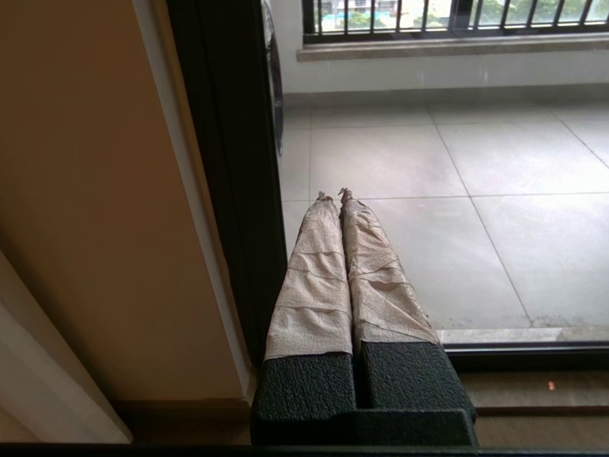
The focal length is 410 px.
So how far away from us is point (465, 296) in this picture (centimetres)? The depth of point (465, 296) is 114.3 cm.
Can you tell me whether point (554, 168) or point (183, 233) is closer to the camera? When point (554, 168) and point (183, 233) are compared by distance to the camera, the closer is point (183, 233).
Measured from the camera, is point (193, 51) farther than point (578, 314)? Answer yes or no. No.
